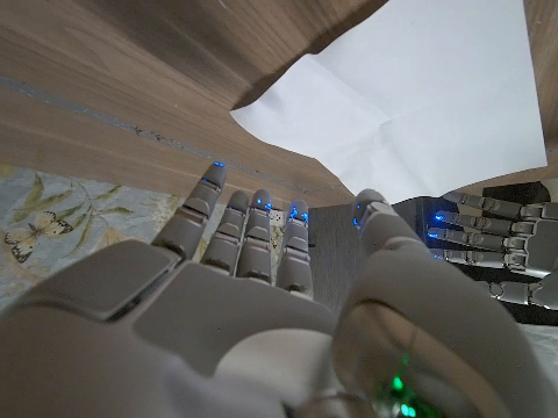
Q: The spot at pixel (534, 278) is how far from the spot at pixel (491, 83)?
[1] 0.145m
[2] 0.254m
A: [2] 0.254m
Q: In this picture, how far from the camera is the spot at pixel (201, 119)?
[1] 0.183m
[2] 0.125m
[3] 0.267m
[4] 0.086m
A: [3] 0.267m
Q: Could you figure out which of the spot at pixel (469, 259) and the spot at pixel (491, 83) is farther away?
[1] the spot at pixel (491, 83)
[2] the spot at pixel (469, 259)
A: [2] the spot at pixel (469, 259)
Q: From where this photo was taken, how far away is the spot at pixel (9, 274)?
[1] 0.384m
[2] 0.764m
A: [1] 0.384m
